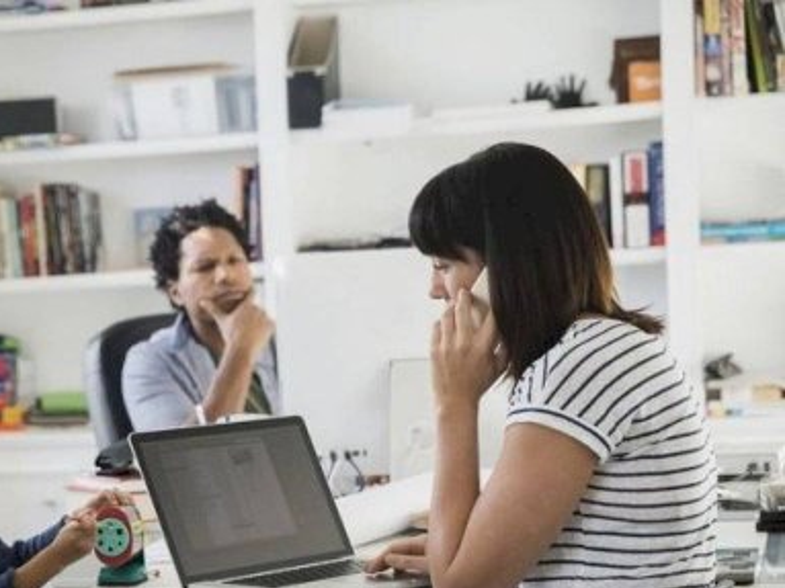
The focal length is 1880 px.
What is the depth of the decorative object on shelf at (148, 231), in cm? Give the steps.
Endpoints: (170, 205), (143, 261)
Actual size ≈ 17.5 cm
Size in the image = √((170 - 143)² + (261 - 205)²) = 62 px
Distance from the camera = focal length × actual size / size in the image = 1880 × 17.5 / 62 = 530.6 cm
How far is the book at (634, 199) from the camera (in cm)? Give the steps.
Endpoints: (634, 151), (637, 248)
Actual size ≈ 25.0 cm
Size in the image = √((637 - 634)² + (248 - 151)²) = 97 px
Distance from the camera = focal length × actual size / size in the image = 1880 × 25.0 / 97 = 484.5 cm
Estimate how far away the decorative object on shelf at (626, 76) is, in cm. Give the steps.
Endpoints: (635, 36), (635, 102)
Actual size ≈ 17.0 cm
Size in the image = 102 - 36 = 66 px
Distance from the camera = focal length × actual size / size in the image = 1880 × 17.0 / 66 = 484.2 cm
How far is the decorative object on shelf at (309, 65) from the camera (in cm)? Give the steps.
Endpoints: (313, 15), (313, 128)
Actual size ≈ 30.3 cm
Size in the image = 128 - 15 = 113 px
Distance from the camera = focal length × actual size / size in the image = 1880 × 30.3 / 113 = 504.1 cm
